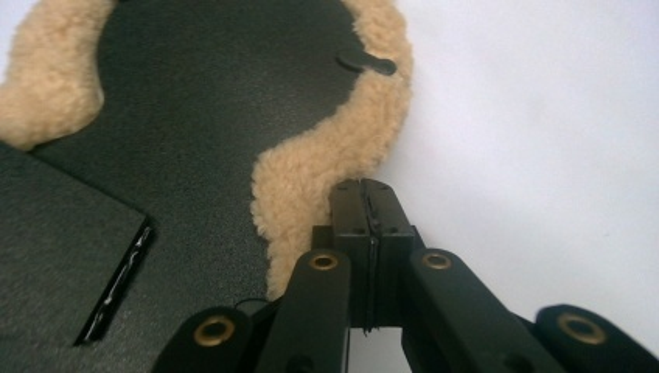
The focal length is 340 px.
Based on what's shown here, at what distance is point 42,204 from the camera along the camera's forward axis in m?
0.10

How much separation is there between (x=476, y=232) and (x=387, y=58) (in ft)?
0.25

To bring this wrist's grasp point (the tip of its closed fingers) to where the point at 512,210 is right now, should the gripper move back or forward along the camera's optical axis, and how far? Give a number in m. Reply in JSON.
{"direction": "forward", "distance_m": 0.022}

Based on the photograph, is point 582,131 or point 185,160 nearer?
point 185,160

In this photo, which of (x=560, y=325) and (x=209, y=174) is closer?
(x=560, y=325)

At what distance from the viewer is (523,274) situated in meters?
0.12

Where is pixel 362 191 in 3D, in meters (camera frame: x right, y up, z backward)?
(0.010, -0.002, -0.096)

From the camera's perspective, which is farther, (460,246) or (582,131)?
(582,131)

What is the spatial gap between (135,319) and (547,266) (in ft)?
0.46

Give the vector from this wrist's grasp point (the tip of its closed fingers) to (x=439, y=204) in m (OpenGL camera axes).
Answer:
(0.034, -0.001, -0.019)

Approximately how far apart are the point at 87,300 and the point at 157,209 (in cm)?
2.9

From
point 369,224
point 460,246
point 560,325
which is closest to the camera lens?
point 560,325

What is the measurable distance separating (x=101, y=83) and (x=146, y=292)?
0.08 metres

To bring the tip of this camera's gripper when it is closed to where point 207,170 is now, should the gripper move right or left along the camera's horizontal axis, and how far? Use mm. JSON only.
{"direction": "left", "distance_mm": 47}

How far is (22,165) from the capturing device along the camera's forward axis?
0.324 ft

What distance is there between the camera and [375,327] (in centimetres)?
7.8

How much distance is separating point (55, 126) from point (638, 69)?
26.0 cm

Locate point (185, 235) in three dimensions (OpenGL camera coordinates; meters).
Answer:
(-0.041, -0.014, -0.097)

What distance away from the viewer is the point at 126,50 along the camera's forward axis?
12.7 centimetres

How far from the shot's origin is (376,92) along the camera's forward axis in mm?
122

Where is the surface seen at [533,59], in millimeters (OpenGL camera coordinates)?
(102, 63, -168)

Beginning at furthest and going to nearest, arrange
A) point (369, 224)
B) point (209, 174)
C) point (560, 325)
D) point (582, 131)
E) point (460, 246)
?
point (582, 131) > point (460, 246) > point (209, 174) > point (369, 224) > point (560, 325)

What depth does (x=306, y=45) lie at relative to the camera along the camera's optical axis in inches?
5.48

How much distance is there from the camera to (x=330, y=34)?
0.14 metres

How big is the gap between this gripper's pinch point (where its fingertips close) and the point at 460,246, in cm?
4.6

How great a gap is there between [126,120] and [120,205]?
33mm

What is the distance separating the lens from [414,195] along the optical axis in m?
0.13
